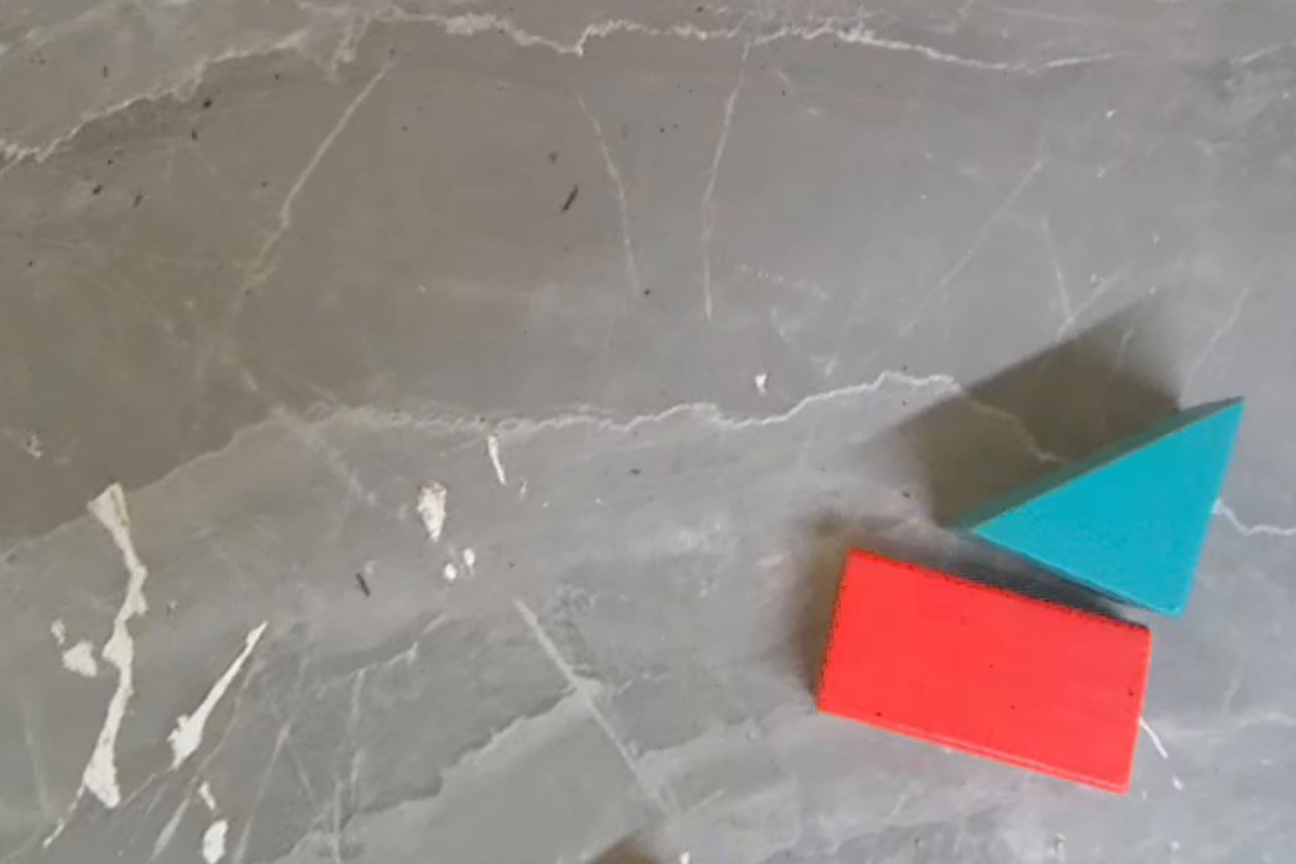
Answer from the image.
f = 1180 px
Checking: how far is the red rectangular block at [983, 670] from my camera right now (inches)? Roughly is fine. Write numbers in words.
Answer:
nine inches
What is the real-world size of the red rectangular block at [983, 670] at its longest (inches)? Roughly is fine. Write numbers in words.
Answer:
two inches
